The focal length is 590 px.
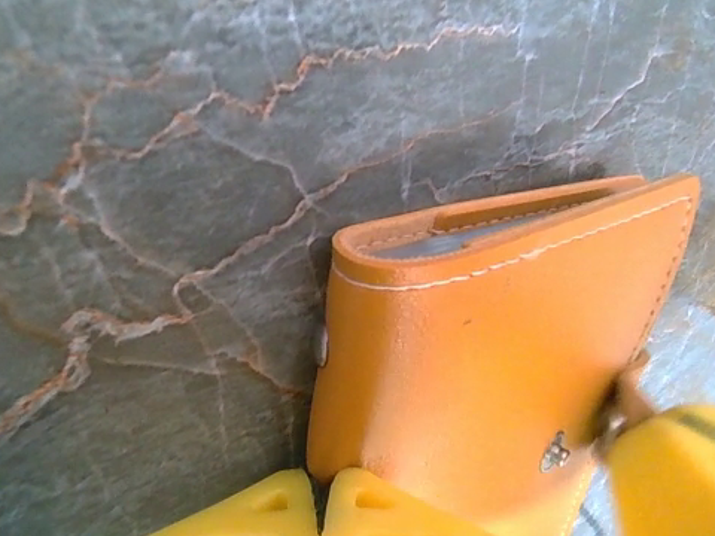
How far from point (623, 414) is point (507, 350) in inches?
1.99

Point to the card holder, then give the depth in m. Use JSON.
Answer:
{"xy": [496, 358], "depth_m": 0.091}

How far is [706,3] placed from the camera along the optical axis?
11.5 cm

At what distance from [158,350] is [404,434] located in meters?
0.039

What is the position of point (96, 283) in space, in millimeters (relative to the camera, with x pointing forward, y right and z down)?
(58, -27, 2)

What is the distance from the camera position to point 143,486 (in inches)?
2.94

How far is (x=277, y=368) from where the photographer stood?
82mm

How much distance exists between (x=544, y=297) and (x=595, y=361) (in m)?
0.034

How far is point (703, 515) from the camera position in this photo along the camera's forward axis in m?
0.097

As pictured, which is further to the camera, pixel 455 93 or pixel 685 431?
pixel 685 431

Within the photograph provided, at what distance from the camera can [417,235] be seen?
0.082 metres

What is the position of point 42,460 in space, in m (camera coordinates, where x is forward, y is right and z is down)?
(0.063, -0.036, 0.022)

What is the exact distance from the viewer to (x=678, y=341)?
8.23 inches

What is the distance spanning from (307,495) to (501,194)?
0.056 meters

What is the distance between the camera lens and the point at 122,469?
71 mm

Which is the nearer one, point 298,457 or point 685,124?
point 298,457

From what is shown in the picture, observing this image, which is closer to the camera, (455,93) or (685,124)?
(455,93)

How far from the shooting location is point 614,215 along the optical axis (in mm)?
92
